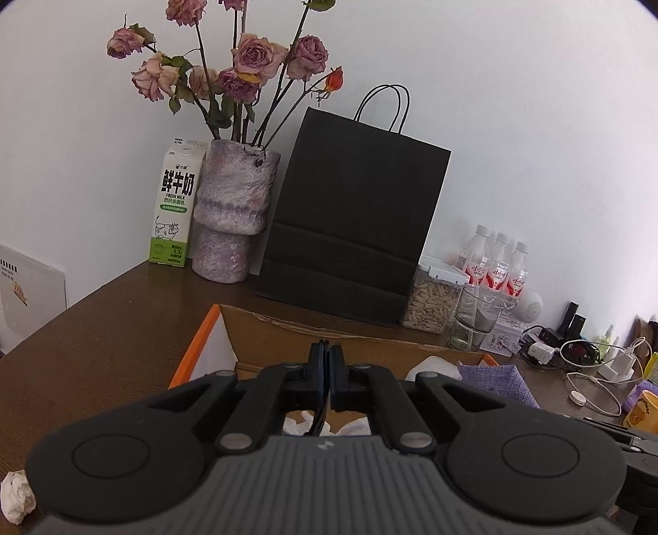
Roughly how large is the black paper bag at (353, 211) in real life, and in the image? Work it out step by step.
Physical size ≈ 32.0 cm
Endpoints: (324, 312), (378, 128)
Size in the image = sqrt((378 - 324)^2 + (312 - 128)^2) = 192 px
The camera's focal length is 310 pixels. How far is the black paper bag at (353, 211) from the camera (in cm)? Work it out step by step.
Depth = focal length * physical size / size in the image = 310 * 32.0 / 192 = 51.7 cm
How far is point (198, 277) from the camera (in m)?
0.507
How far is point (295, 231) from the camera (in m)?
0.487
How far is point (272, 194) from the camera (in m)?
0.537
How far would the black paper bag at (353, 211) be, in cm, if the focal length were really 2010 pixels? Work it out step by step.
Depth = focal length * physical size / size in the image = 2010 * 32.0 / 192 = 335.0 cm
